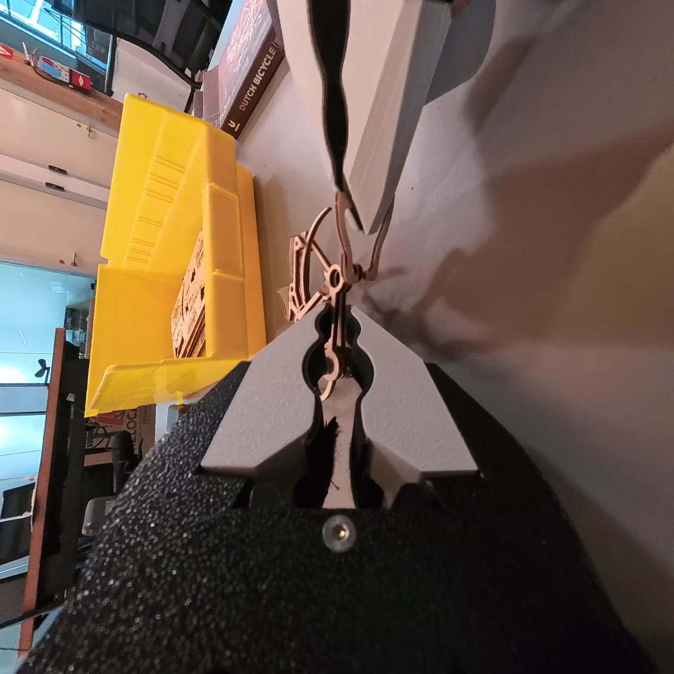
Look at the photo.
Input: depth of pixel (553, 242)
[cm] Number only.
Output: 9.5
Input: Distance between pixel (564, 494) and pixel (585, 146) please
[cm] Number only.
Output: 11.1
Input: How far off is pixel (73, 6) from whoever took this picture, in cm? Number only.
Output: 127.4
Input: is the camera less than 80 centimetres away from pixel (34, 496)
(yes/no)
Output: No
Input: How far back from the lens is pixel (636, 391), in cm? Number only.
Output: 7.9
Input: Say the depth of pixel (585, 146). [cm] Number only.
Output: 9.1
